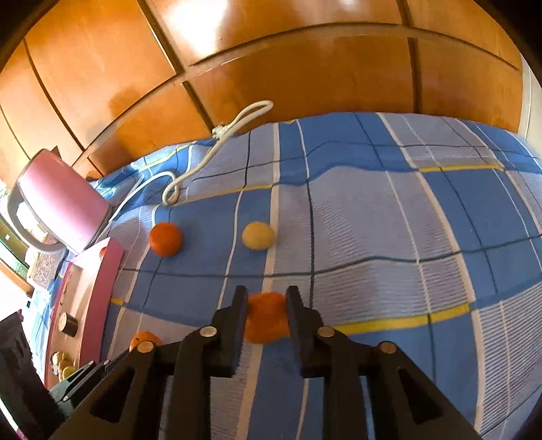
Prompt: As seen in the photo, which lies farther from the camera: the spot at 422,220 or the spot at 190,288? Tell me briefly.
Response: The farther one is the spot at 190,288.

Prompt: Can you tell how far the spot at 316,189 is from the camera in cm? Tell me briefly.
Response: Roughly 20.9 cm.

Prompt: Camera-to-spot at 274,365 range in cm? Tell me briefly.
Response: That's 12.6 cm.

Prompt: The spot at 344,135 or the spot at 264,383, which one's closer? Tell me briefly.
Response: Looks like the spot at 264,383.

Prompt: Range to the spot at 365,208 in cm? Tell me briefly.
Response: Somewhere near 17.3 cm.

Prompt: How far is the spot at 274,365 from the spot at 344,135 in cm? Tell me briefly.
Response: Around 27.3 cm.

